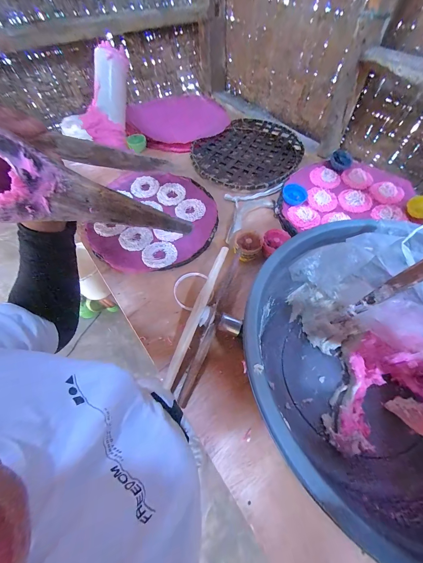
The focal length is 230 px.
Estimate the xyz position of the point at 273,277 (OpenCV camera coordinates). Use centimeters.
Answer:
(9.5, -0.7, 34.9)

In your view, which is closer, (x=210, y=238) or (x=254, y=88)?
(x=210, y=238)

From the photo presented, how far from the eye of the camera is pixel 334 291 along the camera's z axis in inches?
15.76

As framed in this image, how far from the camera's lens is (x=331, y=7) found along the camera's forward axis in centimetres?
67.6

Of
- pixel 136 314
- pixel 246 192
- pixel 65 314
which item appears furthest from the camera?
pixel 246 192

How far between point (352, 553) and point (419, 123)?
98.4 centimetres

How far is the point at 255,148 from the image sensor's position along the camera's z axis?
78.1cm

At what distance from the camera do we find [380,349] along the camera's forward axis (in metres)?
0.392

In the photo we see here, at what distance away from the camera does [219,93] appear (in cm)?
112.0

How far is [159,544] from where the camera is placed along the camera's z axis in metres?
0.175

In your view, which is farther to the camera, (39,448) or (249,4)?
(249,4)

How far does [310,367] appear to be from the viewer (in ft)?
1.392

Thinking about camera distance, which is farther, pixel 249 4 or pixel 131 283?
pixel 249 4

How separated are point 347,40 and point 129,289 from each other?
975mm

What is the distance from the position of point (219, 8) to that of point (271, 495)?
152.3 centimetres

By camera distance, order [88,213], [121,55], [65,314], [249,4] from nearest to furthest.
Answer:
[88,213], [121,55], [65,314], [249,4]

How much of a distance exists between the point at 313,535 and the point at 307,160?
1.022 metres

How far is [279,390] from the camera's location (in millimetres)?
400

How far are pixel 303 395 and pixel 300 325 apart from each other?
12.9 cm

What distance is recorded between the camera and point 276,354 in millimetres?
435

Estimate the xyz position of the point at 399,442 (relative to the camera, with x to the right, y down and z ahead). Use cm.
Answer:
(30.3, 25.9, 36.8)

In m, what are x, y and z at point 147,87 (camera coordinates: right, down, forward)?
(-0.304, -0.919, 1.079)

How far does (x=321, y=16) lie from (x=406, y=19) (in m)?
0.243
